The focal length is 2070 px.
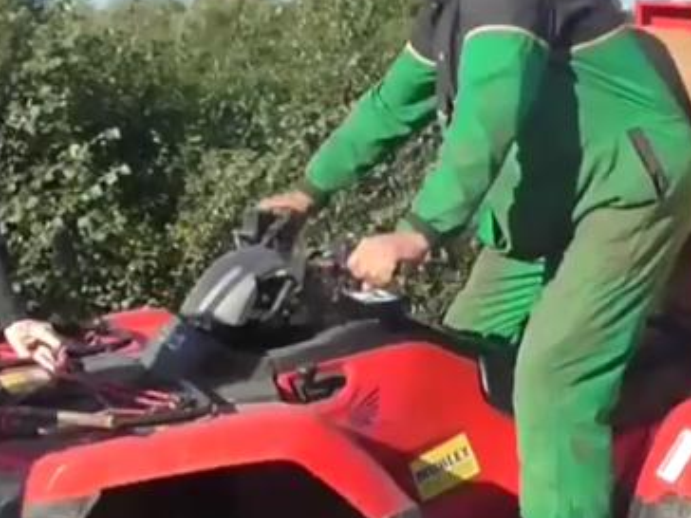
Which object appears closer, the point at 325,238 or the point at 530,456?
the point at 530,456

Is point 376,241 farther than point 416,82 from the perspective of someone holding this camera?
No

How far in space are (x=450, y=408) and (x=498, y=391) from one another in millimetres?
163

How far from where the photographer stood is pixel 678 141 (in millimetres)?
4799

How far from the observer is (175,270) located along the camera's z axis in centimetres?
709

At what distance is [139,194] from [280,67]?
3.77ft

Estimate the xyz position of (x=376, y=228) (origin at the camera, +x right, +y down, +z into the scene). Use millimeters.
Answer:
(111, -107, 7297)

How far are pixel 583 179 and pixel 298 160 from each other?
2.71 m

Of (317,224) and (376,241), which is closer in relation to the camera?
(376,241)

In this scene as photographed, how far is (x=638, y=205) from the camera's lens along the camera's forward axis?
475cm

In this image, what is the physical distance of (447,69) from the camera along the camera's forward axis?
16.0 feet

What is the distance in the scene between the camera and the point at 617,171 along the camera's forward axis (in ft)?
15.6

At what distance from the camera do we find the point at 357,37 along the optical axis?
322 inches

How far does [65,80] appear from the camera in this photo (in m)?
6.99

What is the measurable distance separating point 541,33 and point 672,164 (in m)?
0.47

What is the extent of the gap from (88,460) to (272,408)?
0.43 m

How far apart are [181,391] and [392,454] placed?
51 centimetres

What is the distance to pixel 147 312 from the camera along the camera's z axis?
5.29m

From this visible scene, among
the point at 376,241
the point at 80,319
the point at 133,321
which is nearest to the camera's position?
the point at 376,241

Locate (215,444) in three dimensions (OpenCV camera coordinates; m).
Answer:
(-0.26, 0.38, 4.23)

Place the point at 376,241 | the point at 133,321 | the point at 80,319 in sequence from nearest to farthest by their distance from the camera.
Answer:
the point at 376,241 → the point at 133,321 → the point at 80,319

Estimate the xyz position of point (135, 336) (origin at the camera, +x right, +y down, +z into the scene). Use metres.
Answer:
(-0.50, 0.19, 4.97)

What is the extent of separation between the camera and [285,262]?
4.62 m
